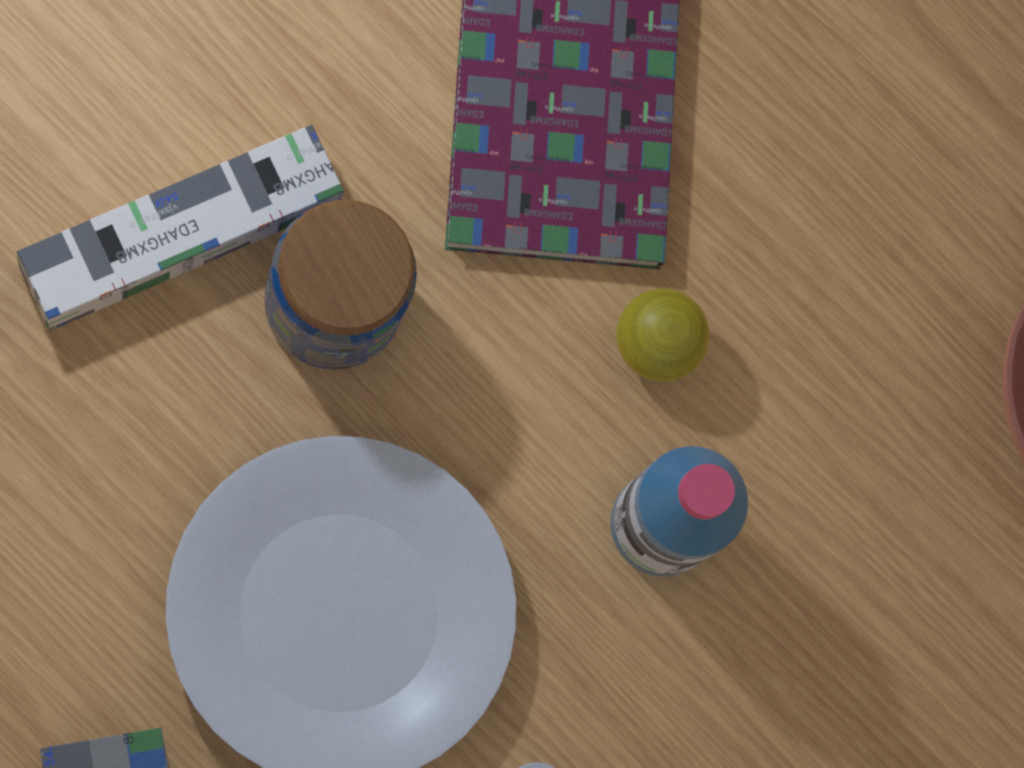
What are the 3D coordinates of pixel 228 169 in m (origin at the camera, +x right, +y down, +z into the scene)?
(-0.170, -0.129, 1.832)

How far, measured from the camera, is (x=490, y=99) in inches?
73.97

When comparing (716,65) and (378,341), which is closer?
(378,341)

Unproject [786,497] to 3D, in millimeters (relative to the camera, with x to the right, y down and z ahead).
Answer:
(169, 70, 1879)

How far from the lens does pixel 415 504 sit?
1836 mm

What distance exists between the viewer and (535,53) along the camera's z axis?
1.888 m

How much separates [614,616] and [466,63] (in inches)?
13.83

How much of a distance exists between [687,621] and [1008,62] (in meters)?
0.418

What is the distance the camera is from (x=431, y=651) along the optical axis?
182.9 cm

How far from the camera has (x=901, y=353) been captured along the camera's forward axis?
1.905 meters

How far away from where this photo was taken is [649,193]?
6.173ft

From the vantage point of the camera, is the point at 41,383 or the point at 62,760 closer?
the point at 62,760

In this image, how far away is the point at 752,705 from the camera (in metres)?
1.853

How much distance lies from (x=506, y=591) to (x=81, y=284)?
31.1 centimetres

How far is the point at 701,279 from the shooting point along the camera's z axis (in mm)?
1897

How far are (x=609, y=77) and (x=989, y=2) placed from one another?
25.9cm
